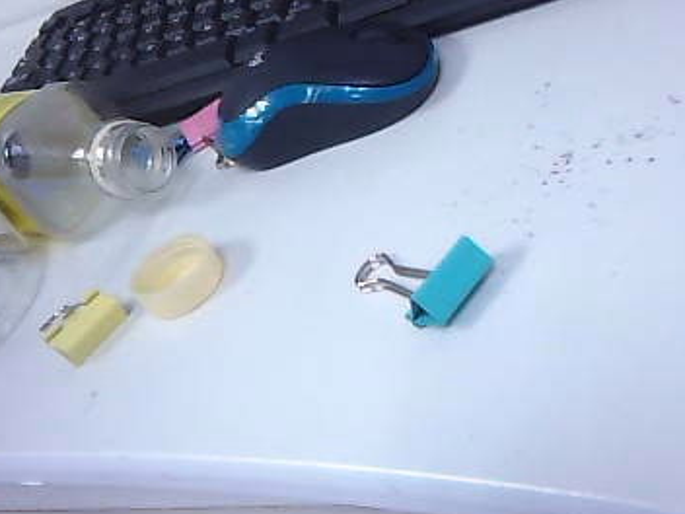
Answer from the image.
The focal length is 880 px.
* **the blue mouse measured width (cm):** 5
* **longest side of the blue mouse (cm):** 9
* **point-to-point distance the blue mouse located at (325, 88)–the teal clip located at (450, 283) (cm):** 12
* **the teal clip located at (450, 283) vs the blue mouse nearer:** teal clip
